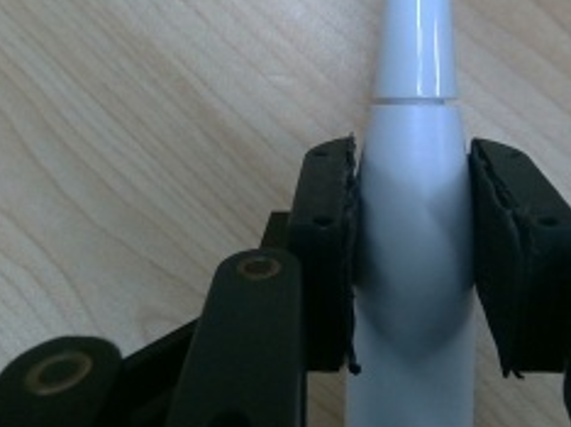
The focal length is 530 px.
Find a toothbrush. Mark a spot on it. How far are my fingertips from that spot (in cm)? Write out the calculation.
Where the fingertips would meet: at (407, 179), depth: about 11.2 cm
Toothbrush: at (411, 394), depth: about 8.9 cm
Forward = object depth - fingertip depth = 8.9 - 11.2 = -2.3 cm
Right of the fingertips: about -0.1 cm
Down from the fingertips: about 3.5 cm
Distance = sqrt(forward^2 + right^2 + down^2) = sqrt((-2.3)^2 + (-0.1)^2 + 3.5^2) = 4.2 cm
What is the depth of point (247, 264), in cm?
7.1
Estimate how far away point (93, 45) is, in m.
0.123
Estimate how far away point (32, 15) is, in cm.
12.2
